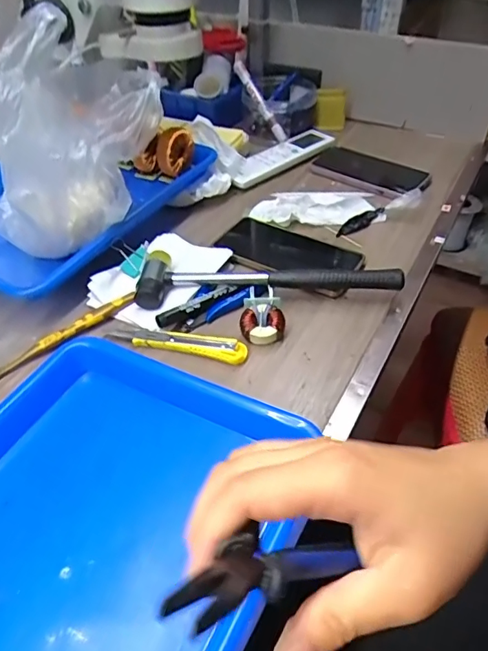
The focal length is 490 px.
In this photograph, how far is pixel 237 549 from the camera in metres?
0.169

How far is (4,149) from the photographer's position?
16.49 inches

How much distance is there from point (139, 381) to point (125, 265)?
0.164m

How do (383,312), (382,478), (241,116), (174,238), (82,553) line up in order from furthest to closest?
(241,116) → (174,238) → (383,312) → (82,553) → (382,478)

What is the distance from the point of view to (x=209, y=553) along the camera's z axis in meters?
0.171

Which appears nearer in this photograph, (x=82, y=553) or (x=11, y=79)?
(x=82, y=553)

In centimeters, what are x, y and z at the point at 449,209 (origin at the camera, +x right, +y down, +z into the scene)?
(26.1, -14.7, 62.2)

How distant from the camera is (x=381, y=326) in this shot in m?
0.493

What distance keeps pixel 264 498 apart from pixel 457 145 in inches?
32.27

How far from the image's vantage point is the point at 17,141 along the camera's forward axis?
41.5 cm

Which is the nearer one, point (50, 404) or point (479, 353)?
point (50, 404)

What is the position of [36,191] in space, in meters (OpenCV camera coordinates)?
(-0.185, -0.120, 0.443)

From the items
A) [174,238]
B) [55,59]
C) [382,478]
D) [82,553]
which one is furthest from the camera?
[55,59]

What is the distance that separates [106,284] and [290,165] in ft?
1.082

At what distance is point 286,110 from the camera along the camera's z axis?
0.735m

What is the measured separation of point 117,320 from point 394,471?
1.213 feet

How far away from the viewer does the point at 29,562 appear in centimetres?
32.9

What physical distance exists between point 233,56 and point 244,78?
0.083m

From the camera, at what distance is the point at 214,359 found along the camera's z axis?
1.483 ft

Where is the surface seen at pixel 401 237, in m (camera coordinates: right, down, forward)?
(0.190, -0.106, 0.592)

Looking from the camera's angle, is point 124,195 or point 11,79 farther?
point 124,195

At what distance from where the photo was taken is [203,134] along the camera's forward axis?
65.6cm

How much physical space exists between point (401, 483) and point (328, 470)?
0.027 meters
